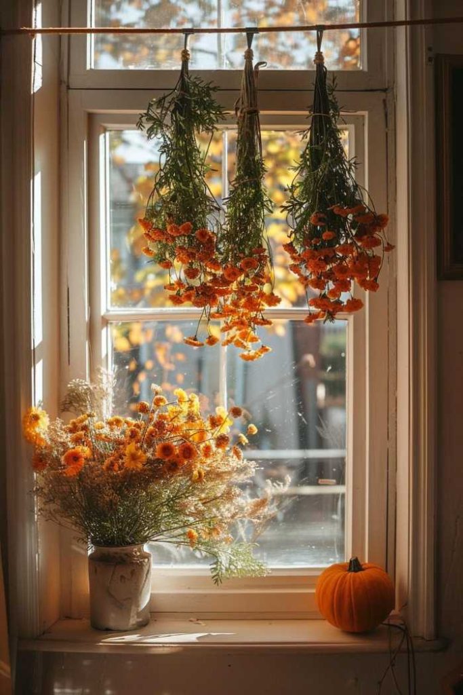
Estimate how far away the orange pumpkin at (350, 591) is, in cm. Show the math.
Opposite edges: (315, 595), (394, 595)
Physical span: about 20.8 cm
Span in the image = 394 - 315 = 79 px
Focal length: about 660 px
Depth = focal length * physical span / span in the image = 660 * 20.8 / 79 = 173.8 cm
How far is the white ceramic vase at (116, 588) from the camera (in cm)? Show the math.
Opposite edges: (120, 547), (119, 632)
Physical span: about 22.9 cm
Span in the image = sqrt((120 - 119)^2 + (632 - 547)^2) = 85 px
Depth = focal length * physical span / span in the image = 660 * 22.9 / 85 = 177.8 cm
